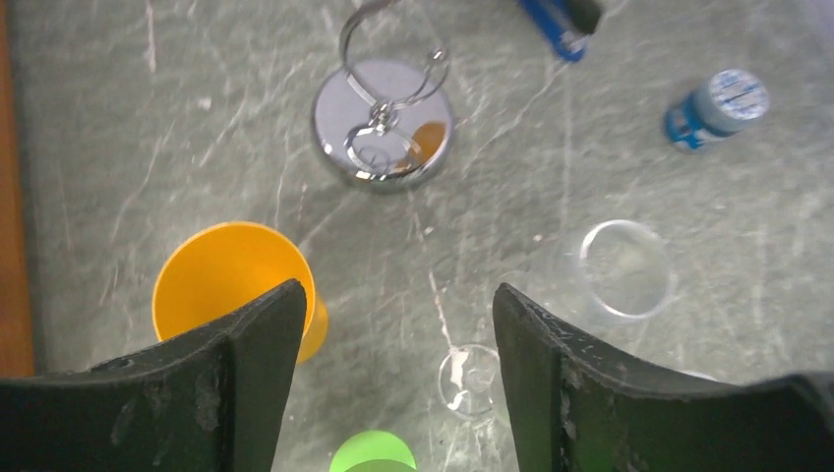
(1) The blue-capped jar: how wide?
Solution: 2.4 in
